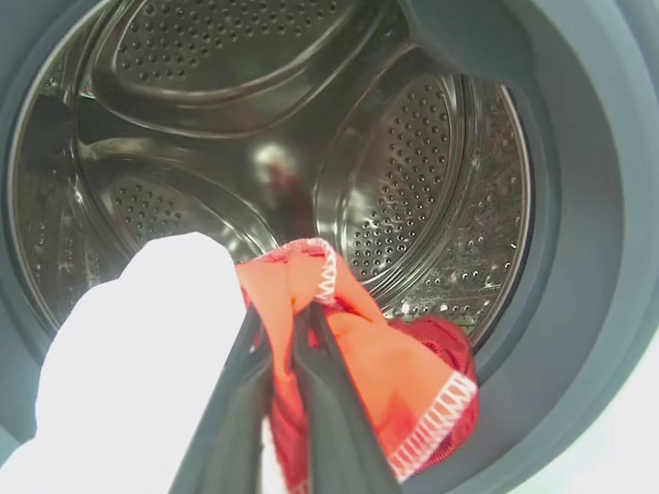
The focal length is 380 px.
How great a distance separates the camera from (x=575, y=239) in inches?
6.67

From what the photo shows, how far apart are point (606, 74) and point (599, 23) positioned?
1.5 centimetres

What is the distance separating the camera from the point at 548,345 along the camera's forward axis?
198 millimetres

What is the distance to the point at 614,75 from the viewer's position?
111 millimetres

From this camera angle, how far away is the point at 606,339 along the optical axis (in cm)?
16.7

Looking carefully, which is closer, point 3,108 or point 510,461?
point 3,108

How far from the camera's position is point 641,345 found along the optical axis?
16.2 centimetres

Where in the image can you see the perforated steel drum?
(254, 90)

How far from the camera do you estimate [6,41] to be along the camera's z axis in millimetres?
107

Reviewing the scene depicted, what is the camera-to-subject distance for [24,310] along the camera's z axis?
0.622ft

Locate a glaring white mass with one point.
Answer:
(139, 341)

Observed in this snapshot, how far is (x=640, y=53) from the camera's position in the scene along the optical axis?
10.9 centimetres

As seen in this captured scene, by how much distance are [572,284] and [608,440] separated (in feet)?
0.278

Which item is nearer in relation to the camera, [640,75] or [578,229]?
[640,75]

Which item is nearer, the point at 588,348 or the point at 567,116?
the point at 567,116

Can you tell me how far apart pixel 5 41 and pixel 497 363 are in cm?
28.0

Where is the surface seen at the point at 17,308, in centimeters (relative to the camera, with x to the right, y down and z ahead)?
(-17.2, 3.5, 18.3)

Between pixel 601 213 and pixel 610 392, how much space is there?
0.273 feet

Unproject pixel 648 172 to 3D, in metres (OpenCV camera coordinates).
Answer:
(0.103, -0.024, 0.128)
